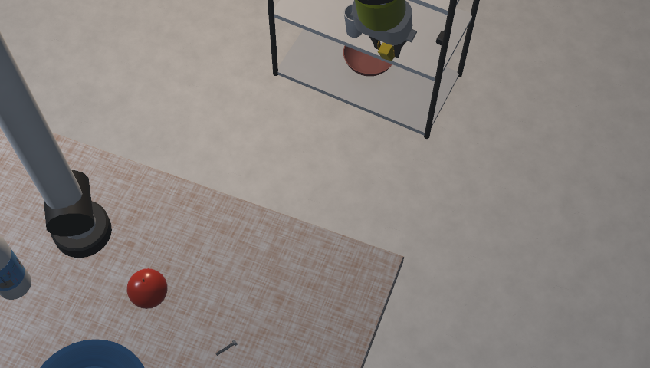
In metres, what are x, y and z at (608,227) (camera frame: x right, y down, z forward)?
(0.837, 0.128, 2.563)

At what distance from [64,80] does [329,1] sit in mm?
913

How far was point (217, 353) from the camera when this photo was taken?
4.784 feet

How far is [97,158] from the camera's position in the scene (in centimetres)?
165.6

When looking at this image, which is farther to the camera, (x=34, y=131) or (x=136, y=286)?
(x=136, y=286)

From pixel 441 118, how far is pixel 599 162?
50.6cm

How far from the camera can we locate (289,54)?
9.363 feet

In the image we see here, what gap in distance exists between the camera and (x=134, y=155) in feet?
8.78

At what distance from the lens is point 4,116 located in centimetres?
119.6

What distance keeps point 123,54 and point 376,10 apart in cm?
191.3

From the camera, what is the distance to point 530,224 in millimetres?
2566

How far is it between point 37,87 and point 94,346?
1566mm

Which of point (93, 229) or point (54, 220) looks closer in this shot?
point (54, 220)

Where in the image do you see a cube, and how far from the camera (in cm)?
(386, 51), 131.4 cm

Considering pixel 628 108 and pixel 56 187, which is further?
pixel 628 108

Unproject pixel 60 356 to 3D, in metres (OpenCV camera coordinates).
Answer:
(-0.442, 0.287, 1.447)

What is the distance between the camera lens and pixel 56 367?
1440mm

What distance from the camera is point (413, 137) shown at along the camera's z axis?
2.71 meters
